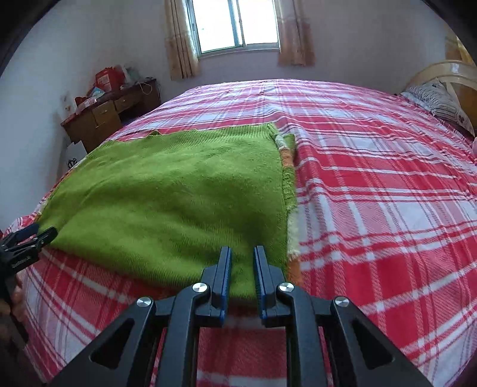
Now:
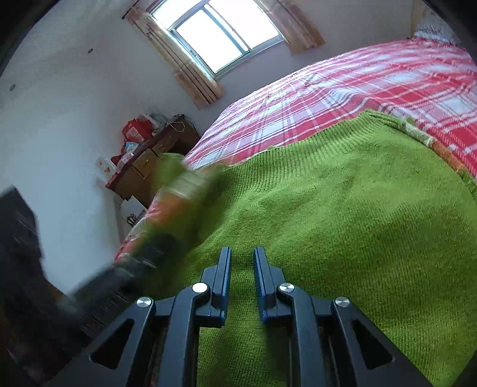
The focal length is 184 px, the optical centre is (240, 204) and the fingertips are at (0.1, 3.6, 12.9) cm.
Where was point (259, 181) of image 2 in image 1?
[170, 147]
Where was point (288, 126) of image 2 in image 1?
[218, 119]
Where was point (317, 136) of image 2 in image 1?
[223, 130]
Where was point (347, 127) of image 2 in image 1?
[246, 129]
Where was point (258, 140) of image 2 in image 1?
[192, 122]
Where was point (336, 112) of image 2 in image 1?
[256, 120]
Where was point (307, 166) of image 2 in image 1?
[201, 145]
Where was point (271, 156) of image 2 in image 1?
[187, 134]
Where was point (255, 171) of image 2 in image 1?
[172, 141]
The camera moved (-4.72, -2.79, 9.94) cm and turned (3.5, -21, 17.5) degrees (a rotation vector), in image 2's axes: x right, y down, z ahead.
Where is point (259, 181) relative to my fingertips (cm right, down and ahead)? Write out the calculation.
Same point in image 1: (170, 147)
Lens distortion: too large to triangulate
Estimated depth: about 19.9 cm
Right of the camera = (x - centre x) * depth / focal length = (259 - 240) * 19.9 / 184 = 2.1 cm
Down from the camera = (y - centre y) * depth / focal length = (181 - 204) * 19.9 / 184 = -2.5 cm
Offset = (right, down, depth) - fingertips = (2.1, -2.5, 19.9) - (0.1, 3.6, 12.9) = (2.0, -6.1, 7.0) cm
Is that point where the fingertips would close? no
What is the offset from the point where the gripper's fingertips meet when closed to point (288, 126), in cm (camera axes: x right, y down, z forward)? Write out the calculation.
Same point in image 1: (218, 119)
Lens distortion: too large to triangulate
Estimated depth: about 30.0 cm
Right of the camera: about 8.6 cm
Down from the camera: about -14.0 cm
Offset = (right, down, depth) - fingertips = (8.6, -14.0, 30.0) - (0.1, 3.6, 12.9) = (8.5, -17.6, 17.1) cm
Is that point where the fingertips would close? no
